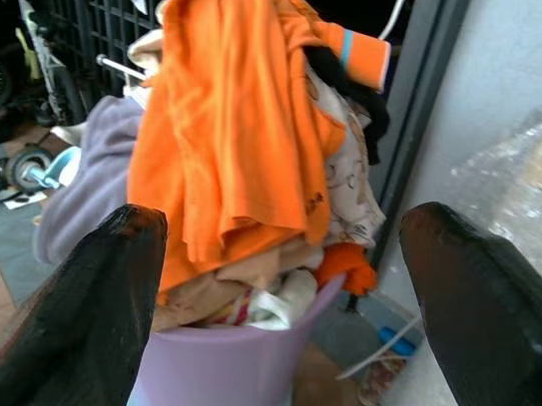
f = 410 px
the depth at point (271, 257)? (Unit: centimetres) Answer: ~34.1 centimeters
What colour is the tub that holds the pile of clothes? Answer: The tub is light purple.
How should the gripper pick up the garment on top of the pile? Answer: Pinch a loose fold of the fabric and lift slowly so the rest of the pile doesn't topple.
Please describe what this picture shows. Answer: Two dark gripper fingers frame an overfilled tub heaped with clothes, with a pale panel on the right and wheels and other items in the background on the left.
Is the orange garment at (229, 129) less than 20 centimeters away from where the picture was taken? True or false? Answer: false
